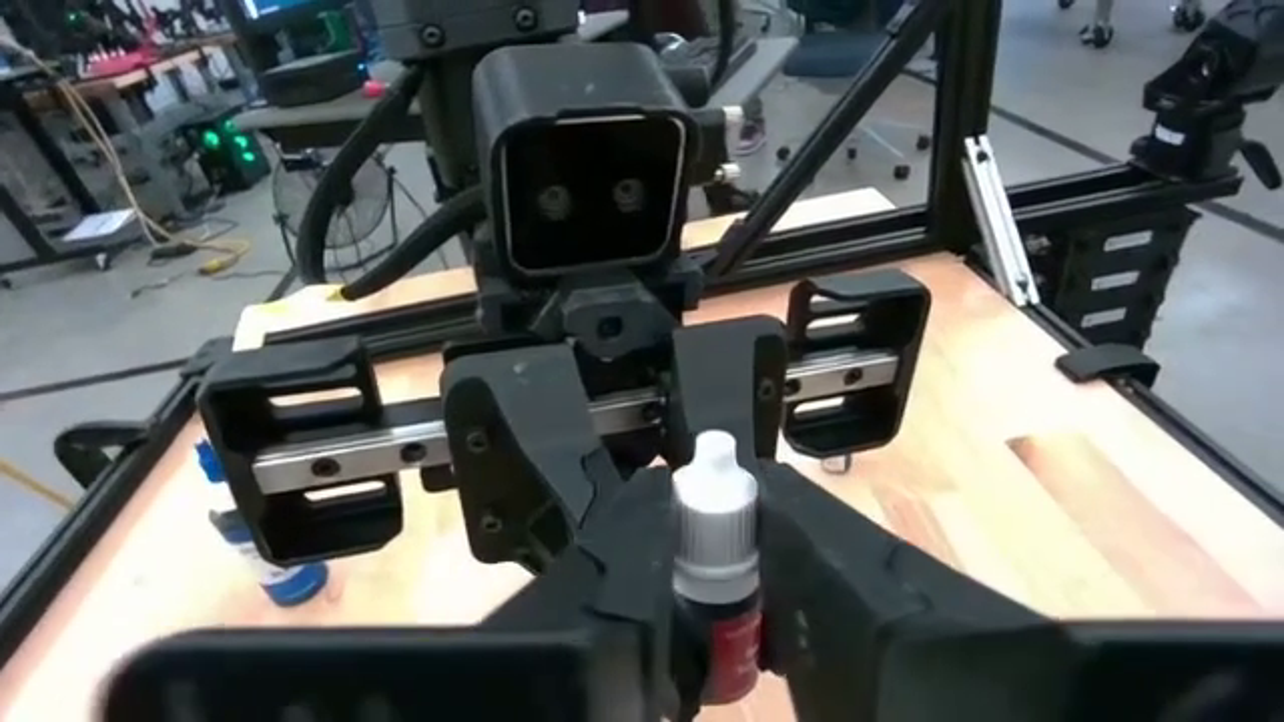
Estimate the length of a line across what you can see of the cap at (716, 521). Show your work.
Actual span: about 2.6 cm
Edge pixels: (716, 432), (716, 600)
Span in the image = 600 - 432 = 168 px
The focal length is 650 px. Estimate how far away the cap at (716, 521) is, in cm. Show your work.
Depth = focal length * actual span / span in the image = 650 * 2.6 / 168 = 10.1 cm
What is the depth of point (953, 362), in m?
0.464
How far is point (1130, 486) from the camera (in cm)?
35.3
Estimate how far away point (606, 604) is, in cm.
6.2
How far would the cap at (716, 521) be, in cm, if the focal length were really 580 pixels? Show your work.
Depth = focal length * actual span / span in the image = 580 * 2.6 / 168 = 9.0 cm
